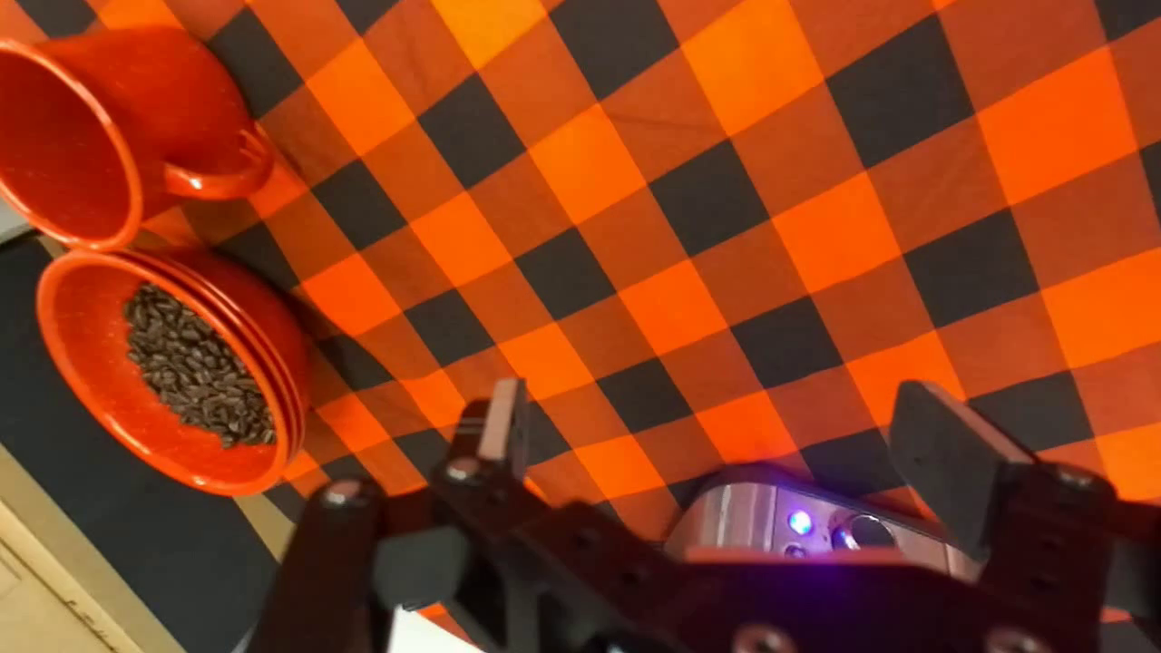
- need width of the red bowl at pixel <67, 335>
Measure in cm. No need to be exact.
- 16 cm.
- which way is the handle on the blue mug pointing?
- No blue mug, the mug is red
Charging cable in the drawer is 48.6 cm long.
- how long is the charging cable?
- 48.6 cm
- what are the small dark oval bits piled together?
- Look like dark seeds
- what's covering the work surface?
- A checked orange and black cloth
